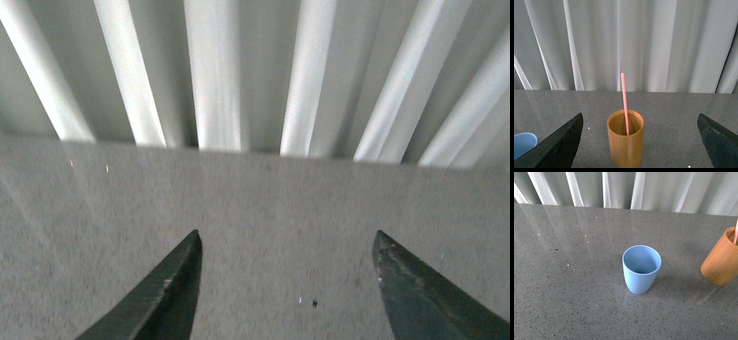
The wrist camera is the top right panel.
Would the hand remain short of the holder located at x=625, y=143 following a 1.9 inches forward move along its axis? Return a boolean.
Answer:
true
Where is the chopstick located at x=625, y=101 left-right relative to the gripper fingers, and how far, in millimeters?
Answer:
From here, 11 millimeters to the left.
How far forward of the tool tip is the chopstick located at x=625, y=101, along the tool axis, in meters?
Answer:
0.192 meters forward.
